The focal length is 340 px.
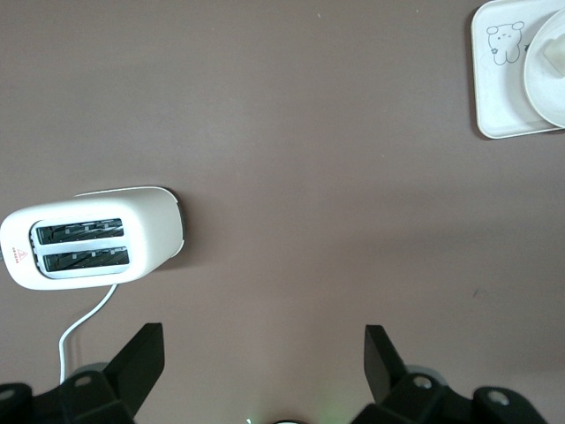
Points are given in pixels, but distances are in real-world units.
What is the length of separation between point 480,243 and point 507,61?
31.7 centimetres

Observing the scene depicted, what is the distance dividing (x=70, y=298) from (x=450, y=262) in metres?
0.738

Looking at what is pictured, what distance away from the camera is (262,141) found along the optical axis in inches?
24.05

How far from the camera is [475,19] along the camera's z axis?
562 millimetres

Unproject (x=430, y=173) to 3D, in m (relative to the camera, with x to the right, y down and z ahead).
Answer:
(0.260, -0.076, 0.611)

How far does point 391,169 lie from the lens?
2.008 ft

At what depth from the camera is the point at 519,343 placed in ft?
2.158

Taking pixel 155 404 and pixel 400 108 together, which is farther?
pixel 155 404

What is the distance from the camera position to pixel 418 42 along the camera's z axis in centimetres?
57.7

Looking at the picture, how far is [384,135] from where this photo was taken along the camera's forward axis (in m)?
0.603

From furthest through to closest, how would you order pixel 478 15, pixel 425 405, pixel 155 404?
pixel 155 404 → pixel 478 15 → pixel 425 405

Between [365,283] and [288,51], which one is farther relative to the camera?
[365,283]

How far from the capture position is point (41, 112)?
0.614 meters

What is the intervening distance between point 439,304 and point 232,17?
64.0 cm

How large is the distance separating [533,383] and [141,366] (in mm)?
815

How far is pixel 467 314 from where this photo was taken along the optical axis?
2.139 ft

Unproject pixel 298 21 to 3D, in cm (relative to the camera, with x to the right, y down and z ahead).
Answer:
(2.3, -32.9, 57.7)

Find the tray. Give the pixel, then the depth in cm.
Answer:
[494,98], 58.4 cm
